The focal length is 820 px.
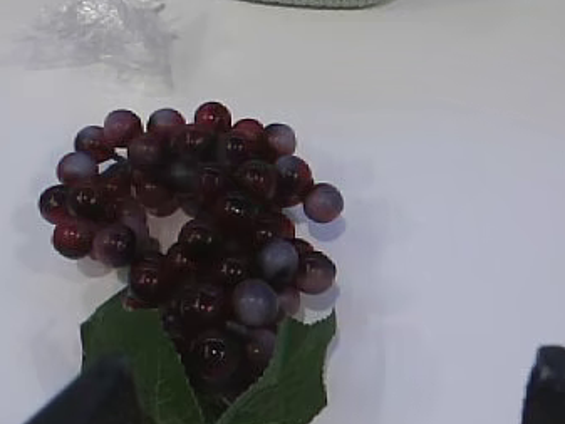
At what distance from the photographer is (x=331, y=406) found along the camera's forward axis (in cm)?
35.0

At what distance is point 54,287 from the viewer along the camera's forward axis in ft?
1.275

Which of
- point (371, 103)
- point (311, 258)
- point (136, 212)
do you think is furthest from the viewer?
point (371, 103)

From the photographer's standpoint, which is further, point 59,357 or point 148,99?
point 148,99

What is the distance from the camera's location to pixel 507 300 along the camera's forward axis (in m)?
0.378

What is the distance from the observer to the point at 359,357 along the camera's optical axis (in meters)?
0.363

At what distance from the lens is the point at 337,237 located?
0.401m

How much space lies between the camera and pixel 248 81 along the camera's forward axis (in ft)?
1.531

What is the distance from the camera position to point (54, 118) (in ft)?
1.481

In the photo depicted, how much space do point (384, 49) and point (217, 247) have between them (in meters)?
0.205

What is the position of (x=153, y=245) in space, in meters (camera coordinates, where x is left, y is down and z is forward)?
(0.060, 0.016, 0.386)

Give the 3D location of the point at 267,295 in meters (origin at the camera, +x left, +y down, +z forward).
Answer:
(0.005, 0.031, 0.305)

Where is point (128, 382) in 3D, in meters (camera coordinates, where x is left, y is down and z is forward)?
(0.020, 0.023, 0.111)

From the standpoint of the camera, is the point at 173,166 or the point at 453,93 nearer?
the point at 173,166

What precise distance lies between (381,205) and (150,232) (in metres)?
0.115

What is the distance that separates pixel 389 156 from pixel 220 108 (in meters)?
0.095

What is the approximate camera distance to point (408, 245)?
1.305 ft

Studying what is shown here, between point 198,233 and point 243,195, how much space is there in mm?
26

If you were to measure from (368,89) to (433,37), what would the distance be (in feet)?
0.197

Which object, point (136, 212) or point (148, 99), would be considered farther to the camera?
point (148, 99)

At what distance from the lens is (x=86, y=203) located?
0.361 metres

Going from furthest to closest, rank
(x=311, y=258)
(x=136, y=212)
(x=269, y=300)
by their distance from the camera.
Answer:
(x=136, y=212) → (x=311, y=258) → (x=269, y=300)

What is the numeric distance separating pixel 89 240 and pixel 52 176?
83 millimetres
